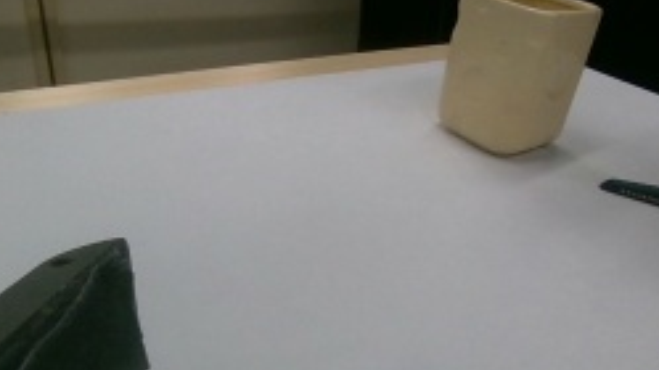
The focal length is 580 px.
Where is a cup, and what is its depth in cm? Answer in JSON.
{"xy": [525, 30], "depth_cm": 38.1}
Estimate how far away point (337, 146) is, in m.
0.415
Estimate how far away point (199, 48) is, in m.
1.650
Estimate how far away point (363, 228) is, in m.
0.328
